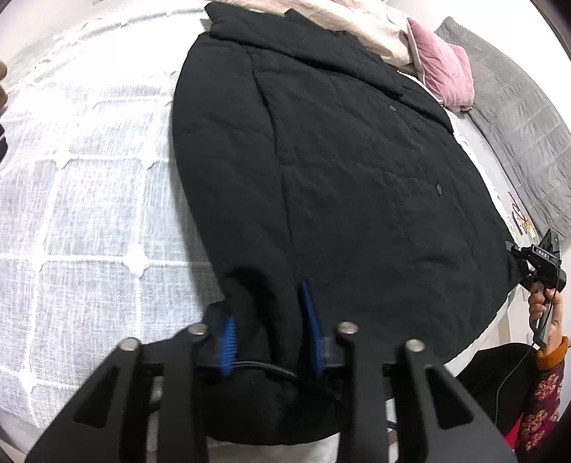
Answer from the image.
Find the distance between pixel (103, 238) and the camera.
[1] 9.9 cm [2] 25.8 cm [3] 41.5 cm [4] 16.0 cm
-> 1
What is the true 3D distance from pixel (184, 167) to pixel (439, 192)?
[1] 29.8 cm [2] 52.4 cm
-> 1
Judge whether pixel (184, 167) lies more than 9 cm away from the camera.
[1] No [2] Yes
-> 2
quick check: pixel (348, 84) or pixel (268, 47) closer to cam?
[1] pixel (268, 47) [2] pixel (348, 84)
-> 1
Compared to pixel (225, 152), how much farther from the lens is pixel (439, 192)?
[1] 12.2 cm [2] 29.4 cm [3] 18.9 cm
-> 1
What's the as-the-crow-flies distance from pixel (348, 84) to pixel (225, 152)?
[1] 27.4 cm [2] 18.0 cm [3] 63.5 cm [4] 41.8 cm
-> 1
